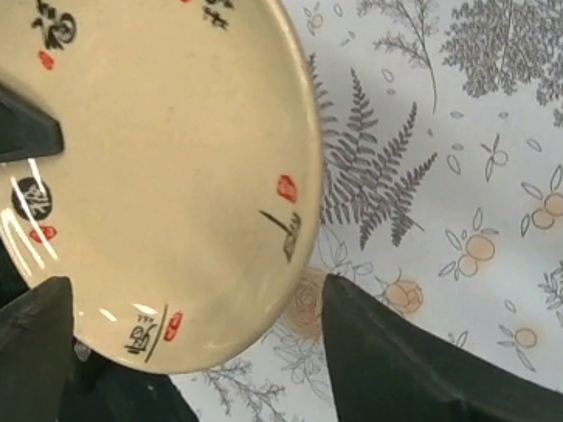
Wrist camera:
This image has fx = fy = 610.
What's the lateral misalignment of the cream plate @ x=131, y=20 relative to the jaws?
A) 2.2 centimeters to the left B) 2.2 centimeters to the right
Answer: A
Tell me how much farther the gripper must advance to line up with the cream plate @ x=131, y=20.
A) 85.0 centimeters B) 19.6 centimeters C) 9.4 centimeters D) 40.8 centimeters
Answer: C
